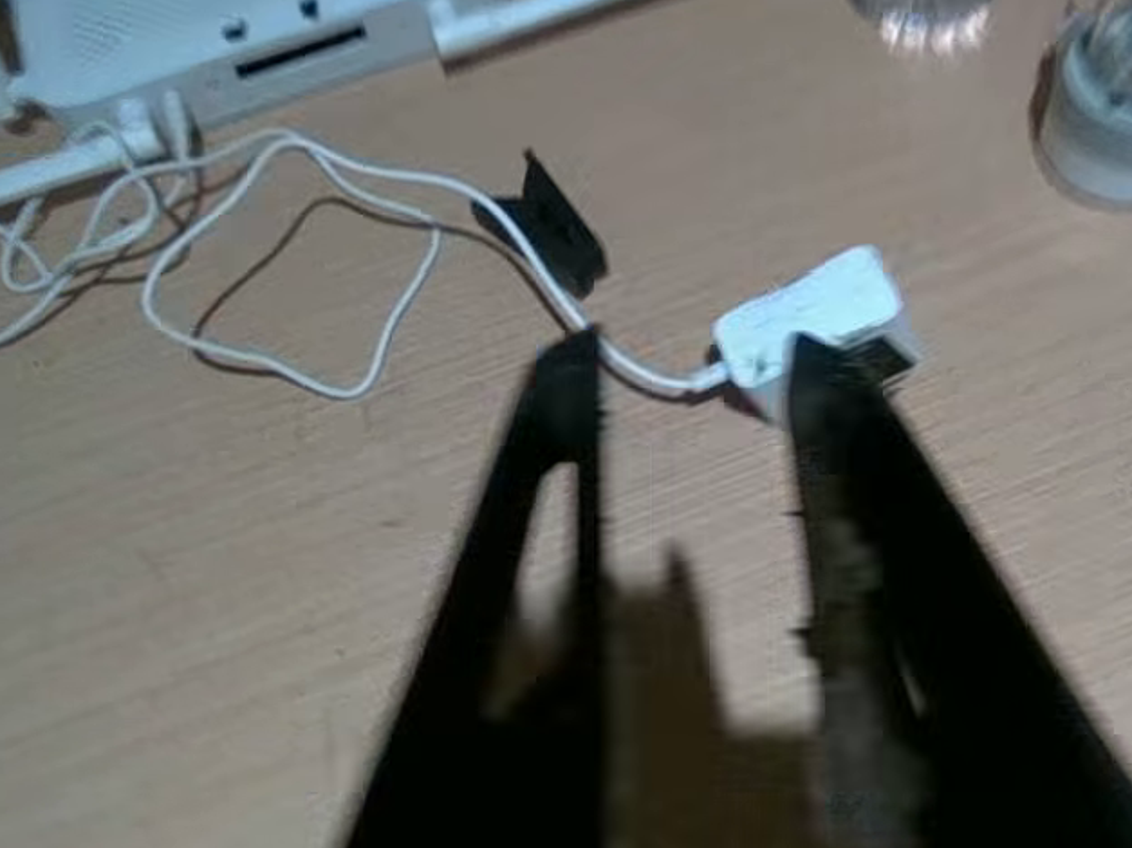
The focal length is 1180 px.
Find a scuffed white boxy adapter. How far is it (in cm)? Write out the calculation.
Location: (838, 305)
Opposite edges: (731, 384), (901, 299)
Size in pixels = sqrt((901 - 731)^2 + (384 - 299)^2) = 190 px
Physical size: about 6.2 cm
Depth = focal length * physical size / size in pixels = 1180 * 6.2 / 190 = 38.5 cm
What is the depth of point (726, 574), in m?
0.395
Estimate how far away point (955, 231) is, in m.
0.453
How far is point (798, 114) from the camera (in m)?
0.490
